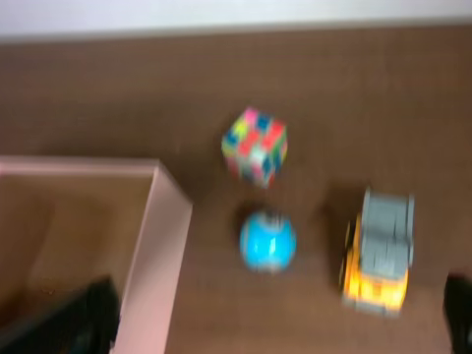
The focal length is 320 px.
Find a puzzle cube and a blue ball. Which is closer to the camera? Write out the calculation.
Puzzle cube: pixel (254, 146), depth: about 35.5 cm
Blue ball: pixel (267, 234), depth: about 31.0 cm
Depths: 31.0 < 35.5
Answer: blue ball
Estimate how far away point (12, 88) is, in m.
0.506
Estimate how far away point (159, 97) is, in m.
0.472
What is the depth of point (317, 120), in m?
0.430
